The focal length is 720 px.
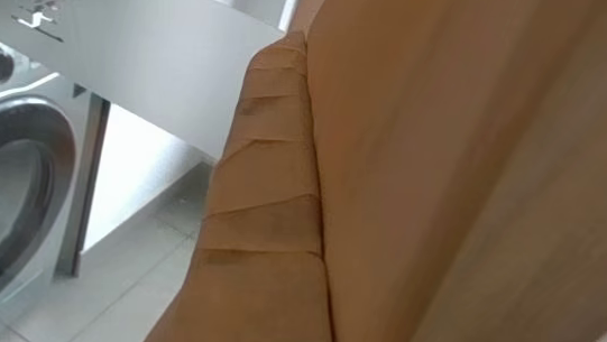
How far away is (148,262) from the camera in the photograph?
5.998 feet

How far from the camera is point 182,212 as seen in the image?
1.976 meters

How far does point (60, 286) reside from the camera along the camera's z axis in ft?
5.540

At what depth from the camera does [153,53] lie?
33.2 cm
